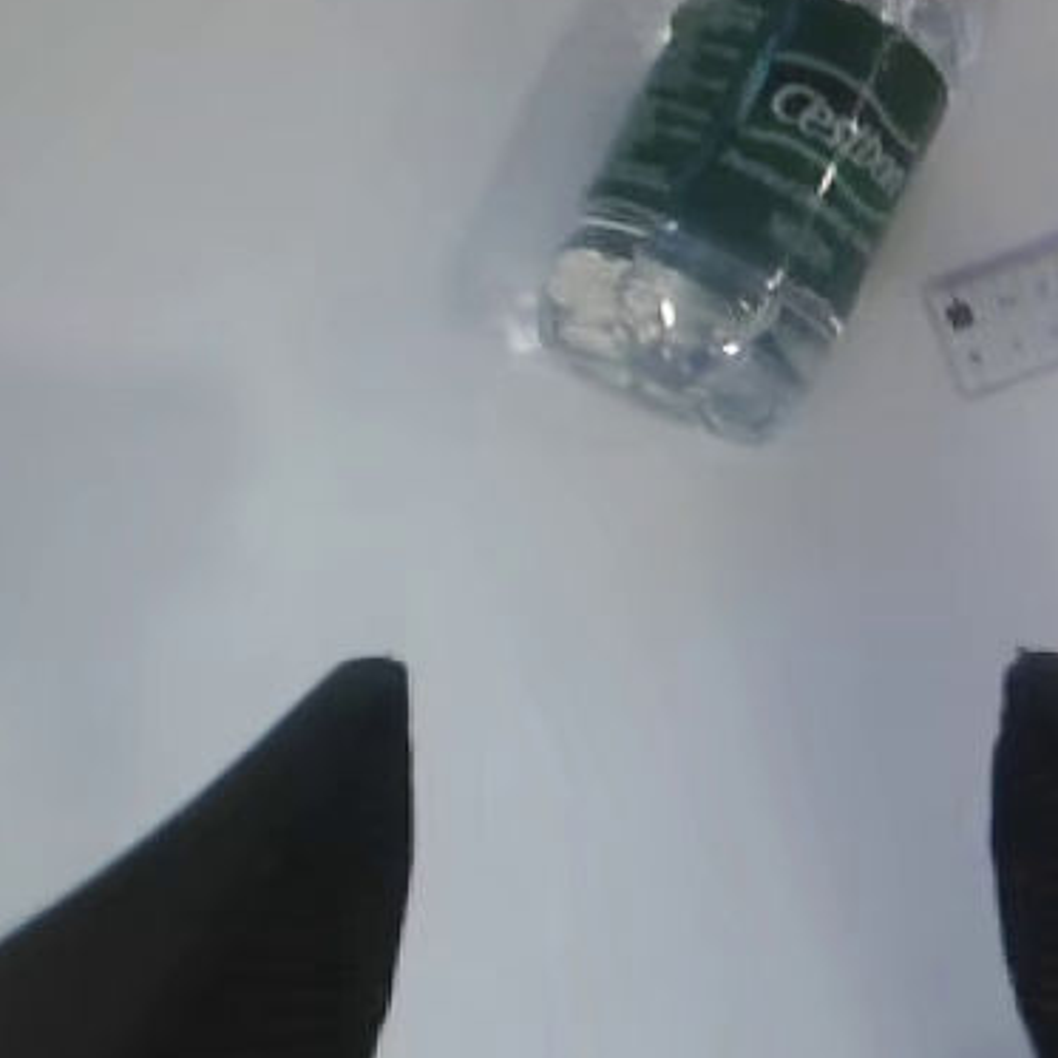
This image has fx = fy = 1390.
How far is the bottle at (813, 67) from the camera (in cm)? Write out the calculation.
Real size ≈ 5.7 cm
Opposite edges: (683, 4), (935, 127)
Apparent size = √((935 − 683)² + (127 − 4)²) = 280 px
Distance from the camera = focal length × real size ÷ apparent size = 1390 × 5.7 ÷ 280 = 28.3 cm
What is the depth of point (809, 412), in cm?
32.1
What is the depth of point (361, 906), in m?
0.10
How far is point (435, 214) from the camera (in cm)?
32.1
